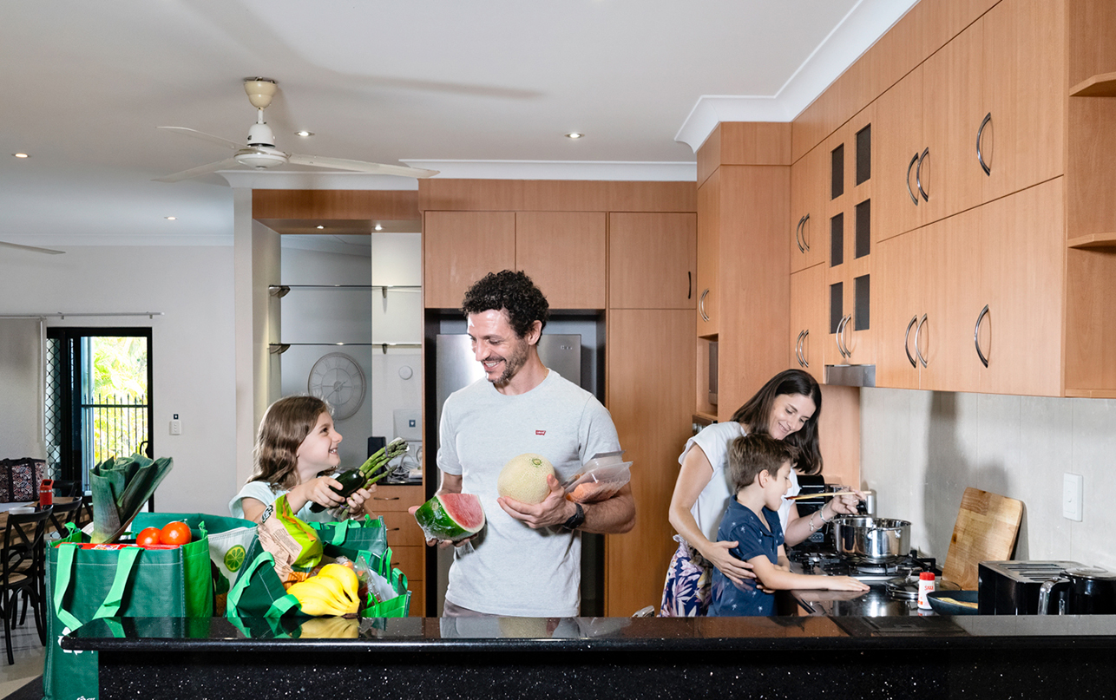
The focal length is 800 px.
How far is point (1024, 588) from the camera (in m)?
1.613
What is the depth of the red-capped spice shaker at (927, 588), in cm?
208.0
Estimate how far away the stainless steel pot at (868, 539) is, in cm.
253.1
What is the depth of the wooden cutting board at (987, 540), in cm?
224.0
